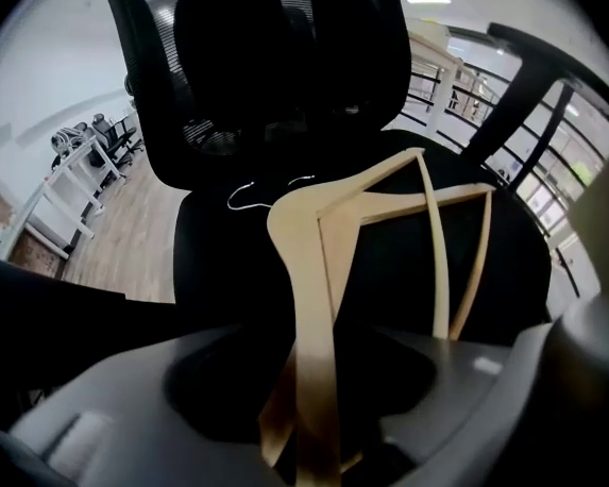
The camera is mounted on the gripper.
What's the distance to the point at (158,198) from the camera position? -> 99.3 cm
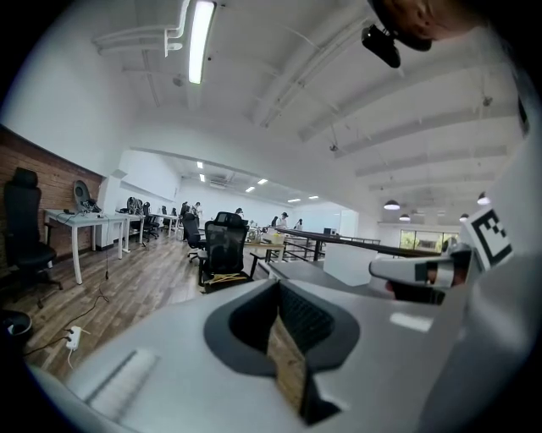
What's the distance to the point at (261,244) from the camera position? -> 192.1 cm
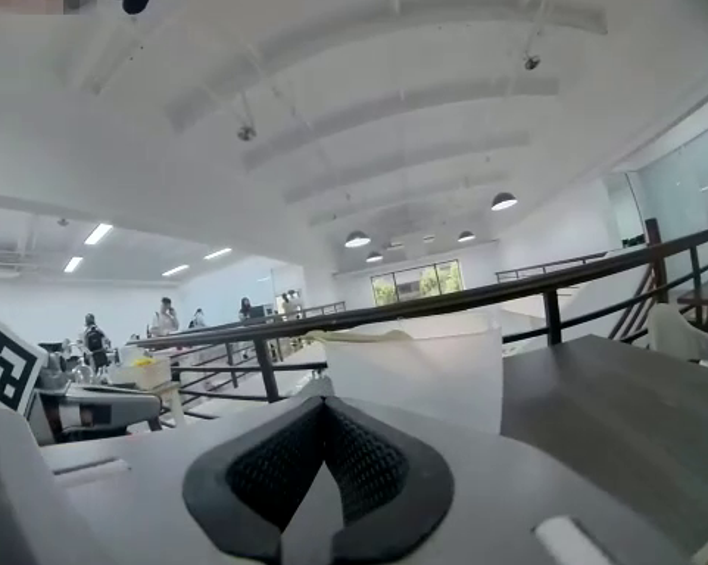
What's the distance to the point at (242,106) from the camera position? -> 217.6 cm
